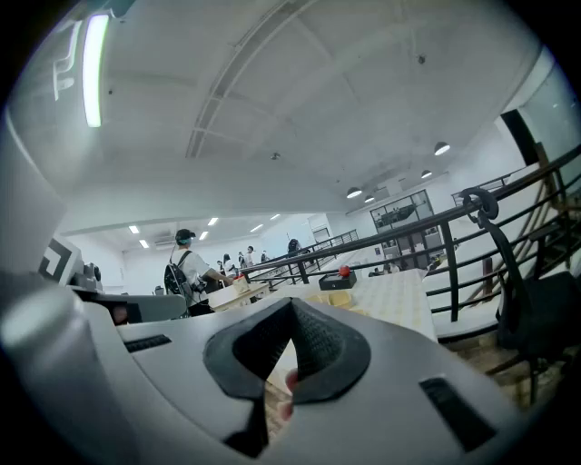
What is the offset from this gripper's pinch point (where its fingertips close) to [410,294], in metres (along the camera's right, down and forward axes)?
(0.588, 0.252, 0.407)

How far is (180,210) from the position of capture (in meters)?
2.188

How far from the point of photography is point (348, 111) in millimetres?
2624

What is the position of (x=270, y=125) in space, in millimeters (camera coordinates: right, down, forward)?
(-469, -2443, 2687)

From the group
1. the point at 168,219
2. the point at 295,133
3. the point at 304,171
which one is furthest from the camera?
the point at 304,171

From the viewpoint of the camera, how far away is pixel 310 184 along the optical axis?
521.2 centimetres

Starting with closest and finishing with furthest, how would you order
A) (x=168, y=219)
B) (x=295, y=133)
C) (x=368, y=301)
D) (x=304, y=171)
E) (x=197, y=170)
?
(x=368, y=301)
(x=168, y=219)
(x=197, y=170)
(x=295, y=133)
(x=304, y=171)

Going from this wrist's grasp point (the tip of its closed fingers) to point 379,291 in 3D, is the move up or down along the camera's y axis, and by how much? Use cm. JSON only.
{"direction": "down", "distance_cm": 29.7}

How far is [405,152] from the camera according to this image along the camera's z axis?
4.226m

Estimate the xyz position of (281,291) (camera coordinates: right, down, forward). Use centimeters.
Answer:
(-9.0, 55.6, 124.1)

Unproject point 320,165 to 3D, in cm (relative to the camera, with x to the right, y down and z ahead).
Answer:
(101.7, -237.3, 458.8)

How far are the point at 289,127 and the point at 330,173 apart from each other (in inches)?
110.86

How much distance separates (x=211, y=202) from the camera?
2651mm

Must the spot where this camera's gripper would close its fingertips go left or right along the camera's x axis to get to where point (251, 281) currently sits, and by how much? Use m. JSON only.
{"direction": "left", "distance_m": 0.820}

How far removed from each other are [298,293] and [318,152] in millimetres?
4239

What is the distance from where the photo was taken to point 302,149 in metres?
3.696

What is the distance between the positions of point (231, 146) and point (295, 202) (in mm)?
2461

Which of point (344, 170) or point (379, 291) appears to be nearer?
point (379, 291)

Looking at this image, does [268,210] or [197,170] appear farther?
[268,210]

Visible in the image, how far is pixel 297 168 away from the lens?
449.4 centimetres

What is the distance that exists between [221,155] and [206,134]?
85.9cm

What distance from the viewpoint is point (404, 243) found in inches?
270.50

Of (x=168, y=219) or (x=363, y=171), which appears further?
(x=363, y=171)

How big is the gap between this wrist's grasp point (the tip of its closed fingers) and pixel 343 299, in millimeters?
805

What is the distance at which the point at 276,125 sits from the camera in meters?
2.736

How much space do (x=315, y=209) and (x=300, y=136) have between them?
261.0 cm

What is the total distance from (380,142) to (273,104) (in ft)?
12.342
